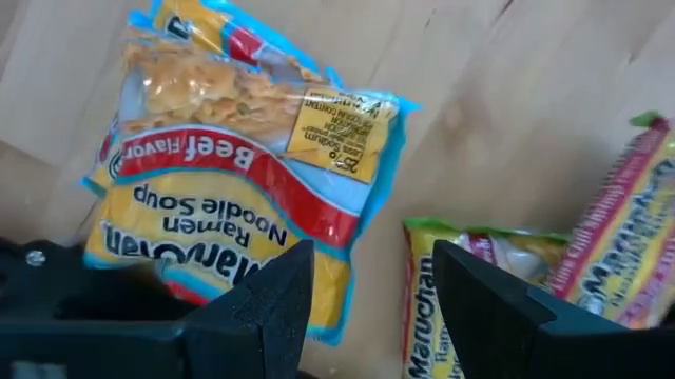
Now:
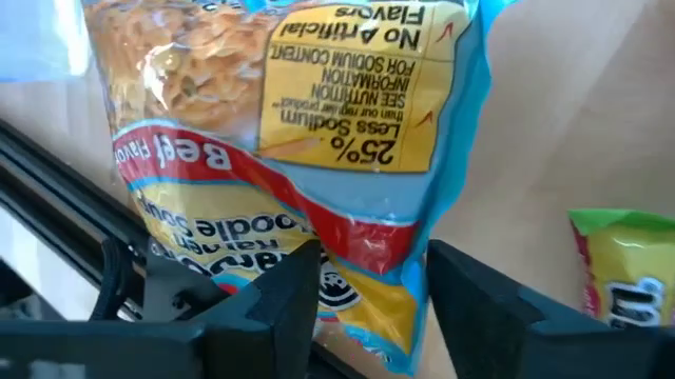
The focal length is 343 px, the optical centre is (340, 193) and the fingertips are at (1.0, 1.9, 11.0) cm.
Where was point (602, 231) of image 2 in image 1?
[417, 228]
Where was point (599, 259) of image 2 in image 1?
[415, 243]
